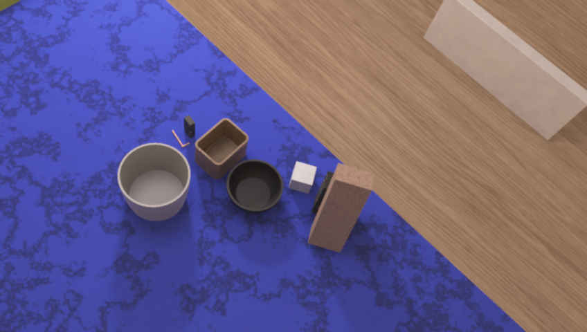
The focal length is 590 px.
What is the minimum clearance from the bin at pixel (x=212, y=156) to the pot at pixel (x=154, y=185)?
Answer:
4.0 cm
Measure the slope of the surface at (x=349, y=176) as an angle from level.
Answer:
14°
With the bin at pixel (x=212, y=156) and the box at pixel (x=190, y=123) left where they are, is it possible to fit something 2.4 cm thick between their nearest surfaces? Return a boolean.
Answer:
true
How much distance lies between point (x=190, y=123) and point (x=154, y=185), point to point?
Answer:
14.2 cm
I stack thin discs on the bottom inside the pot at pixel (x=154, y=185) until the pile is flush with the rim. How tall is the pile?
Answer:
9.1 cm
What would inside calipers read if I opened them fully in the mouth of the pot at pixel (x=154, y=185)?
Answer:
12.3 cm
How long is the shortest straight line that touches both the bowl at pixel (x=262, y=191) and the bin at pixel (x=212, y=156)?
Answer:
1.5 cm
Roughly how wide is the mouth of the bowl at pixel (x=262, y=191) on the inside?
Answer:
10.3 cm
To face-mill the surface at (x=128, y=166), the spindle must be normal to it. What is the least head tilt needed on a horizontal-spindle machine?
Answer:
4°
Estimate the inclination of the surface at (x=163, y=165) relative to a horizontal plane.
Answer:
81°
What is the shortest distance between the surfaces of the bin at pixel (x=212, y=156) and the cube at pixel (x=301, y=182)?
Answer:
10.5 cm
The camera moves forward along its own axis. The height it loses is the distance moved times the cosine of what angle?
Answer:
28°
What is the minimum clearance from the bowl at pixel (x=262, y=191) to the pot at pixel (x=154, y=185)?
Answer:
7.2 cm
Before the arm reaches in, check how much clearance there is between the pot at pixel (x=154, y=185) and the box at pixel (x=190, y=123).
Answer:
7.9 cm
